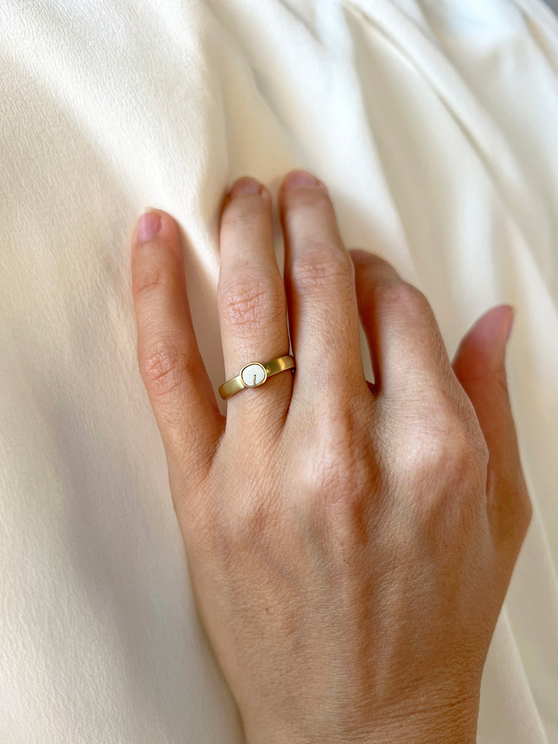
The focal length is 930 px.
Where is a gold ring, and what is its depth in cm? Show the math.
Pixel: (255, 375)
Opposite edges: (219, 391), (294, 357)
Span in pixels = sqrt((294 - 219)^2 + (391 - 357)^2) = 82 px
Physical span: about 2.0 cm
Depth = focal length * physical span / span in pixels = 930 * 2.0 / 82 = 22.7 cm
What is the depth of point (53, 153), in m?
0.233
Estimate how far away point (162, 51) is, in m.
0.246
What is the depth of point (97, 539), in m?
0.225
